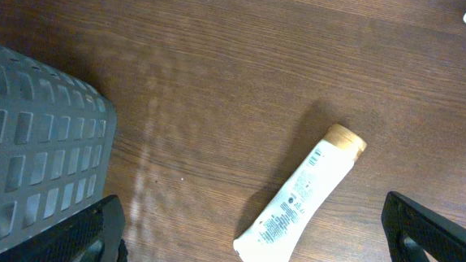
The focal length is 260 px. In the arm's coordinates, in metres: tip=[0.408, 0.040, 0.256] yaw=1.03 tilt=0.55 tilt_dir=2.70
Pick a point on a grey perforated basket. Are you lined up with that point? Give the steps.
Grey perforated basket: at (54, 116)
Where the gripper would land: (265, 159)
Error right in the picture ~ -0.187 m
Error up in the picture ~ 0.043 m
Picture right, in the arm's axes = (cos(yaw), sin(yaw)) = (cos(1.03), sin(1.03)) = (0.515, 0.857)
Picture up, in the arm's axes = (-sin(yaw), cos(yaw)) = (-0.857, 0.515)
Move = error right * picture right + error up * picture up = -0.187 * (0.515, 0.857) + 0.043 * (-0.857, 0.515) = (-0.133, -0.138) m
Target = tip + move = (0.408, 0.040) + (-0.133, -0.138) = (0.275, -0.098) m
Length of the move = sqrt((-0.133)**2 + (-0.138)**2) = 0.192 m
Lined up (within 0.02 m)? 0.192 >= 0.02, so no
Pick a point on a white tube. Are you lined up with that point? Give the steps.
White tube: at (265, 244)
Where the gripper would land: (265, 159)
Error right in the picture ~ 0.002 m
Error up in the picture ~ -0.099 m
Picture right, in the arm's axes = (cos(yaw), sin(yaw)) = (cos(1.03), sin(1.03)) = (0.515, 0.857)
Picture up, in the arm's axes = (-sin(yaw), cos(yaw)) = (-0.857, 0.515)
Move = error right * picture right + error up * picture up = 0.002 * (0.515, 0.857) + (-0.099) * (-0.857, 0.515) = (0.086, -0.049) m
Target = tip + move = (0.408, 0.040) + (0.086, -0.049) = (0.494, -0.009) m
Length of the move = sqrt(0.086**2 + (-0.049)**2) = 0.099 m
Lined up (within 0.02 m)? 0.099 >= 0.02, so no
